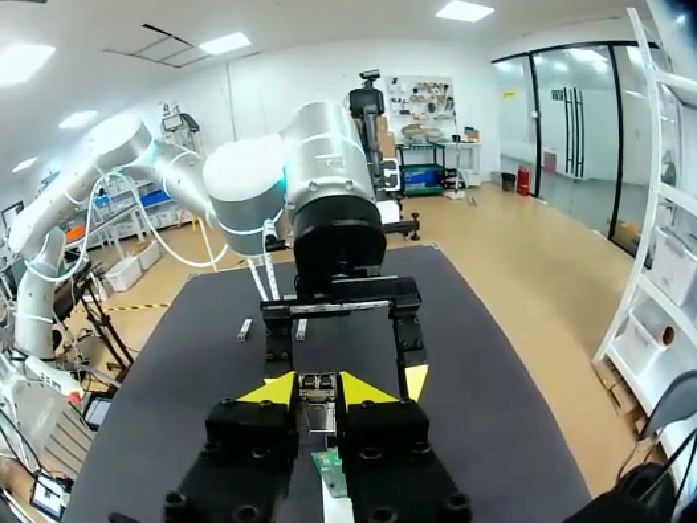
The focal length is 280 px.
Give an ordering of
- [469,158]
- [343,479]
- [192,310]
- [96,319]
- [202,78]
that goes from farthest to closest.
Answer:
[469,158] → [202,78] → [96,319] → [192,310] → [343,479]

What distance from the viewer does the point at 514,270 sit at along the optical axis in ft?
6.084

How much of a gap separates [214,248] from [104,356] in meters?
1.641

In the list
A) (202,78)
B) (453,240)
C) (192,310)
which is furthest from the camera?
(202,78)

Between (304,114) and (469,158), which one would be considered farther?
(469,158)

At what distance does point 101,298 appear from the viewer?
2.129m

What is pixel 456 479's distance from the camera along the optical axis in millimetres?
215

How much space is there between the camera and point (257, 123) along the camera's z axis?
336.7 cm

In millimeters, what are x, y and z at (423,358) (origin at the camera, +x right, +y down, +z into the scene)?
(60, 75, 205)

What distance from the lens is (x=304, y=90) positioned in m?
3.237

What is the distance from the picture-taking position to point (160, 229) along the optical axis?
381.4 cm

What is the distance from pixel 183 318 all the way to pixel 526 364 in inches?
56.80

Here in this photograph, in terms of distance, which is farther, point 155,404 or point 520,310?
point 520,310

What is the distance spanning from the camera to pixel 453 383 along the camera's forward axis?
33.9cm

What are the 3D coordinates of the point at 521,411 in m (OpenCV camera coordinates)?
(0.228, 0.188, 0.272)

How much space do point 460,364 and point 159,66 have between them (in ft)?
14.813

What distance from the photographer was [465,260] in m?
2.070

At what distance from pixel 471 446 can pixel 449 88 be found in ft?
14.488

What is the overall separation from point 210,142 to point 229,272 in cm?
361.5

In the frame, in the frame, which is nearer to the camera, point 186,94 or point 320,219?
point 320,219

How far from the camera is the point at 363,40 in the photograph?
2999mm

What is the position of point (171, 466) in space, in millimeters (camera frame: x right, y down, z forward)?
(-224, 265, 232)

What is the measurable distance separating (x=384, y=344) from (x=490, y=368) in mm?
171
